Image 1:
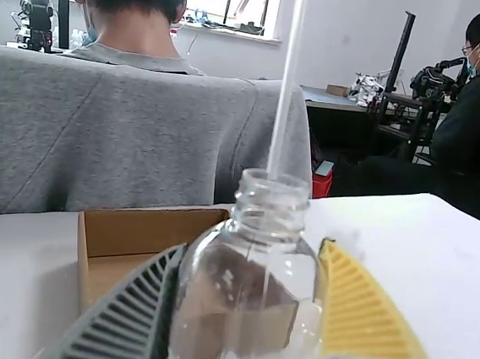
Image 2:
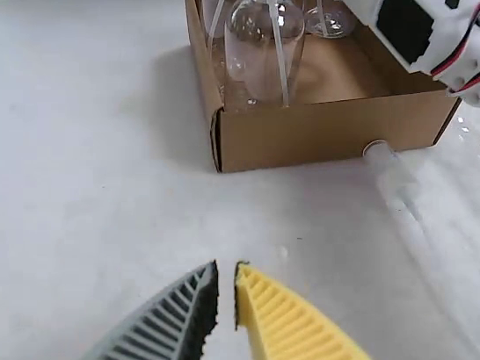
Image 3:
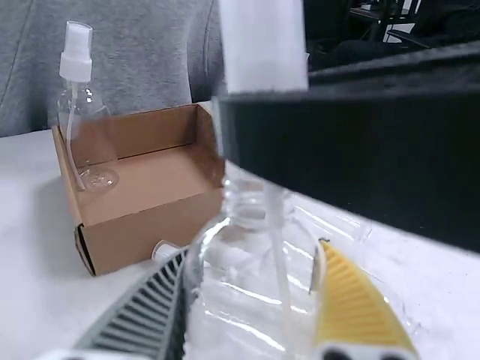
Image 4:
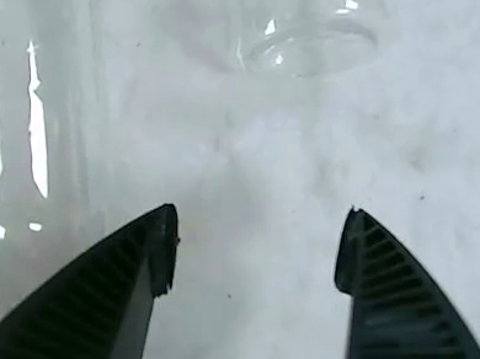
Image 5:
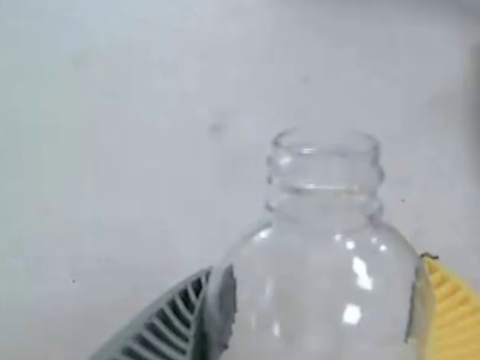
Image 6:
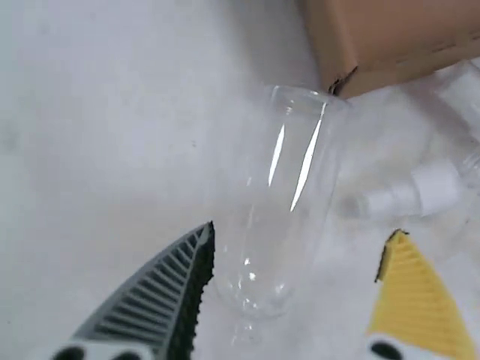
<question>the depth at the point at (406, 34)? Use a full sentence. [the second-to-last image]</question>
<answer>The point at (406, 34) sits 35.3 cm from the camera.</answer>
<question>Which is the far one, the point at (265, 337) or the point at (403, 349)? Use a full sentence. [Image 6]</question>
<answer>Between the point at (265, 337) and the point at (403, 349), the more distant from the lens is the point at (265, 337).</answer>
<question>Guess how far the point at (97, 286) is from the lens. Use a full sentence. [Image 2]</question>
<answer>Looking through the camera, the point at (97, 286) is about 20.6 cm away.</answer>
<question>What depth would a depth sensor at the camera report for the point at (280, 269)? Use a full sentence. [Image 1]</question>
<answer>Relative to the camera, the point at (280, 269) sits at a depth of 10.5 cm.</answer>
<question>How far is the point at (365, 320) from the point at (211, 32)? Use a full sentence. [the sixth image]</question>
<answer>The distance of the point at (365, 320) from the point at (211, 32) is about 18.2 cm.</answer>
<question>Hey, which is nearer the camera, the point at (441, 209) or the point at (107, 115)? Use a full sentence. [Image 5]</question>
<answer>Of the point at (441, 209) and the point at (107, 115), the lower depth value goes to the point at (441, 209).</answer>
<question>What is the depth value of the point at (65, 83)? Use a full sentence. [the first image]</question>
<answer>The point at (65, 83) lies at roughly 41.4 cm from the camera.</answer>
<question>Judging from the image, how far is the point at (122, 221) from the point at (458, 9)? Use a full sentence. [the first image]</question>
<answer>The distance from the point at (122, 221) to the point at (458, 9) is 335.7 cm.</answer>
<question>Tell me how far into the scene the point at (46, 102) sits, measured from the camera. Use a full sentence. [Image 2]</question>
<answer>The camera is separated from the point at (46, 102) by 30.2 cm.</answer>
